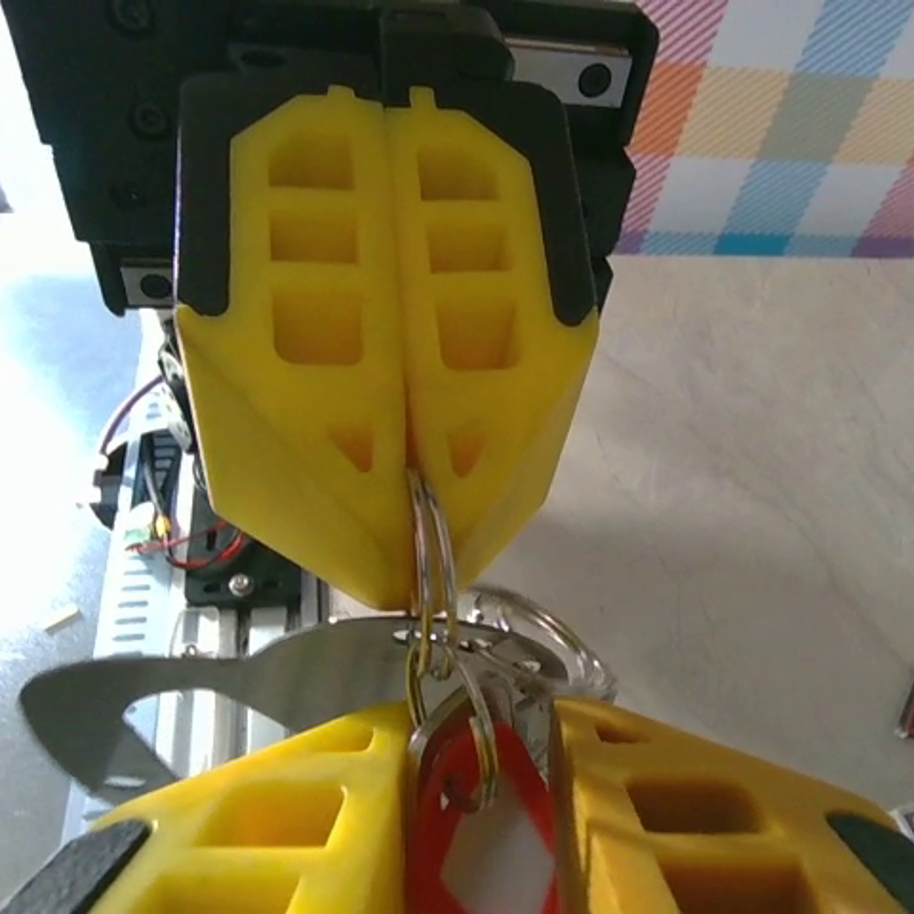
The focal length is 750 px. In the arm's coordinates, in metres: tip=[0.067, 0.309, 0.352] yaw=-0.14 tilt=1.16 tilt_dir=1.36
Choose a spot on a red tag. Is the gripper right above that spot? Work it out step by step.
Red tag: at (484, 861)
Going straight down, the gripper lands at: (485, 742)
Error right in the image ≈ 0.003 m
Error up in the image ≈ -0.011 m
Image right, in the arm's axes = (cos(yaw), sin(yaw)) = (cos(-0.14), sin(-0.14)) = (0.990, -0.140)
Image up, in the arm's axes = (-sin(yaw), cos(yaw)) = (0.140, 0.990)
Move = error right * image right + error up * image up = 0.003 * (0.990, -0.140) + (-0.011) * (0.140, 0.990) = (0.001, -0.011) m
New position = tip + move = (0.067, 0.309) + (0.001, -0.011) = (0.068, 0.298) m
Length of the move = sqrt(0.001^2 + (-0.011)^2) = 0.011 m
Lined up (within 0.02 m)? 0.011 < 0.02, so yes
